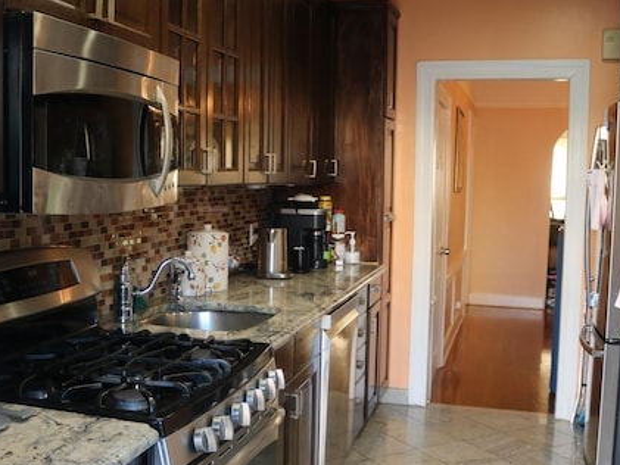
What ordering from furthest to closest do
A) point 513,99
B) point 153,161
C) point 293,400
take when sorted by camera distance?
point 513,99 > point 293,400 > point 153,161

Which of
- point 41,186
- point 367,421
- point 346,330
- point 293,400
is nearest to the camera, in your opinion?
point 41,186

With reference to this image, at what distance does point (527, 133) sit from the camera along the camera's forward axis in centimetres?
844

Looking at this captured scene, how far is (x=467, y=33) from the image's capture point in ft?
14.7

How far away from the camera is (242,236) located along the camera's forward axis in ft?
12.7

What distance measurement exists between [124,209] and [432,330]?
331 cm

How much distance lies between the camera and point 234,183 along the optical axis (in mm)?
2956

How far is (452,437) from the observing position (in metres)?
4.04

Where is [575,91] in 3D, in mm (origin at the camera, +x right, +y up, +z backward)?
(1512, 803, -4312)

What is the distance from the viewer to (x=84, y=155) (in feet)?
5.83

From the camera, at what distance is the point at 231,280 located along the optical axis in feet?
11.5

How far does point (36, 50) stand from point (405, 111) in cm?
330

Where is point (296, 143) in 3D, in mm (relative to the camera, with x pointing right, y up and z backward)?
(-68, 452, -3753)

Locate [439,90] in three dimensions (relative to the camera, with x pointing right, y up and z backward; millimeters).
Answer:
(825, 907, -4776)

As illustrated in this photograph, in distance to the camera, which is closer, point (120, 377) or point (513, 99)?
point (120, 377)

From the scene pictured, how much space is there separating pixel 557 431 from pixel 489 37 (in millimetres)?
2305

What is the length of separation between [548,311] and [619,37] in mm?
4538

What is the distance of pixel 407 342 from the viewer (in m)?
4.68

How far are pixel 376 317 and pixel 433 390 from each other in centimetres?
106

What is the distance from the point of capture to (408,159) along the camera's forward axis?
463cm

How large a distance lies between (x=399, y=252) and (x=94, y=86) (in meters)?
3.15

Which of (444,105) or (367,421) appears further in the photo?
(444,105)
